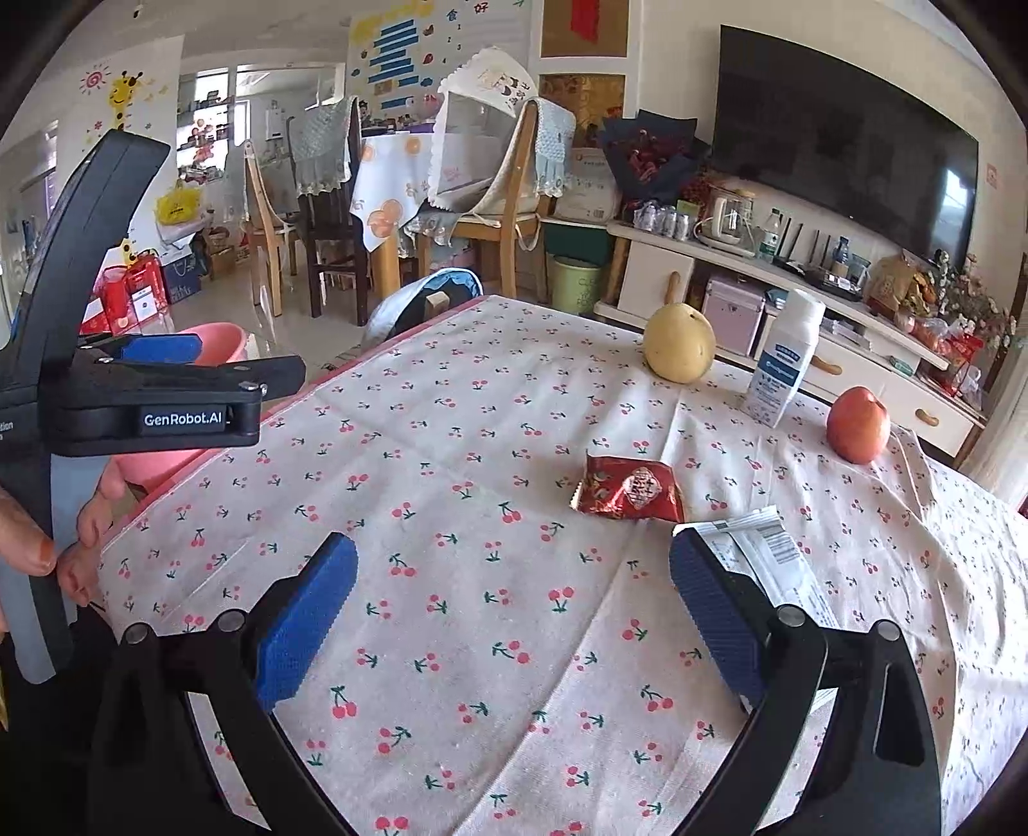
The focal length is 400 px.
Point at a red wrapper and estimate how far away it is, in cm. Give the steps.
Position in the image: (622, 489)
Edge pixels: (627, 518), (632, 458)
Span in pixels = √((632 - 627)² + (518 - 458)²) = 60 px
Actual span ≈ 4.0 cm
Depth = focal length · actual span / span in pixels = 400 · 4.0 / 60 = 26.7 cm
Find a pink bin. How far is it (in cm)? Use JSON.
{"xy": [223, 341], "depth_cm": 35.8}
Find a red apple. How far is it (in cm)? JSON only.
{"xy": [851, 442], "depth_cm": 28.9}
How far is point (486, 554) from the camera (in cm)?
22.0
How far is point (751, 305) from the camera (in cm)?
114.1
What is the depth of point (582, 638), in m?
0.181
